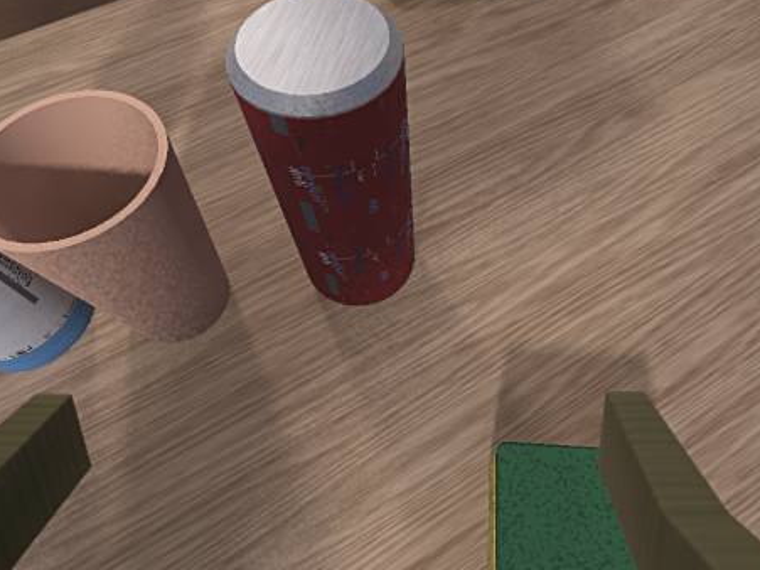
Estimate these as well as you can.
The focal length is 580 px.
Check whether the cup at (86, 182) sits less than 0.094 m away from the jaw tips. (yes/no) No
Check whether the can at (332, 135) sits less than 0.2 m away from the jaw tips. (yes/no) Yes
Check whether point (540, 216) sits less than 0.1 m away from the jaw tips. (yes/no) No
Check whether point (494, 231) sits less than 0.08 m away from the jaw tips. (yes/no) No
